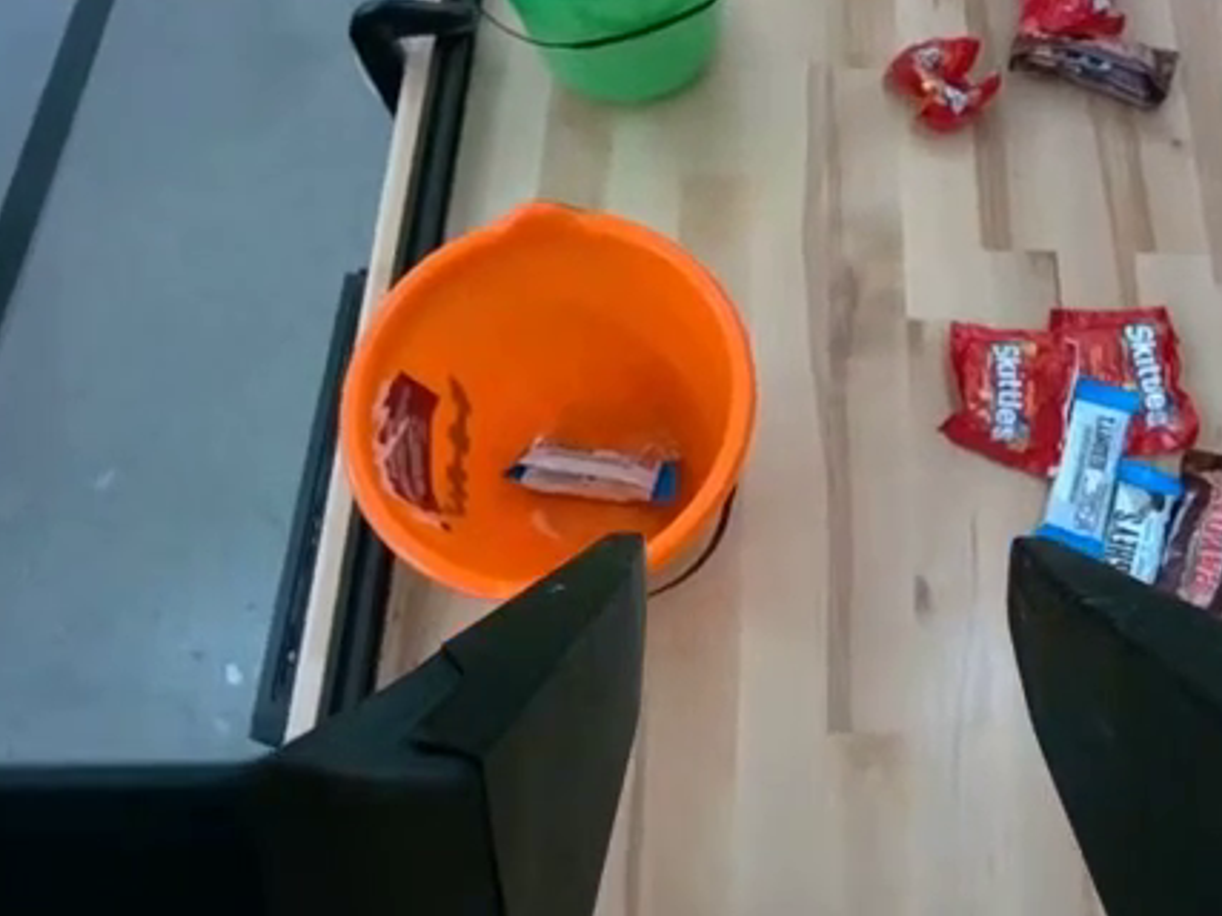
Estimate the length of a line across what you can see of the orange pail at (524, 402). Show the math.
True size ≈ 16.8 cm
Edge pixels: (341, 402), (754, 402)
Apparent size = 754 − 341 = 413 px
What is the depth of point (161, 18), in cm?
171.7
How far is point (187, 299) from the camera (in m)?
1.517
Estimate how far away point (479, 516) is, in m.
0.451
